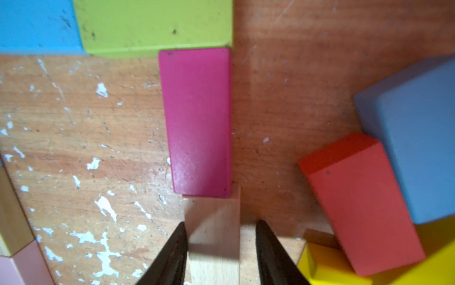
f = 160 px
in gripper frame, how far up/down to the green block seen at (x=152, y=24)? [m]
In the tool frame, the vertical correction needed to align with the green block seen at (x=152, y=24) is 0.097 m up.
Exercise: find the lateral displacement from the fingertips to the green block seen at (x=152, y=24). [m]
The left/right displacement of the green block seen at (x=152, y=24) relative to the tool tip is 0.027 m left.
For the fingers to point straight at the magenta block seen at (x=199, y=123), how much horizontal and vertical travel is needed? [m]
To center the magenta block seen at (x=199, y=123) on the tool axis, the gripper moves 0.011 m left and 0.063 m up.
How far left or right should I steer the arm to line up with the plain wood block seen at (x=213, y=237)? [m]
Relative to the jaws, the side-to-side position of the plain wood block seen at (x=213, y=237) is 0.006 m left.
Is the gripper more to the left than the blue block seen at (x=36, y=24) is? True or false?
false
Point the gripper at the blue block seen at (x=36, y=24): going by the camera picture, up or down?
In the camera picture, the vertical way to aim at the blue block seen at (x=36, y=24) is up.
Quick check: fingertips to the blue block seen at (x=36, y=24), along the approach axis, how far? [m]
The approach depth from the fingertips to the blue block seen at (x=36, y=24) is about 0.016 m.
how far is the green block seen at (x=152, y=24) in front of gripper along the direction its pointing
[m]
Along the tool axis, the green block seen at (x=152, y=24) sits beyond the tool tip by 0.008 m.
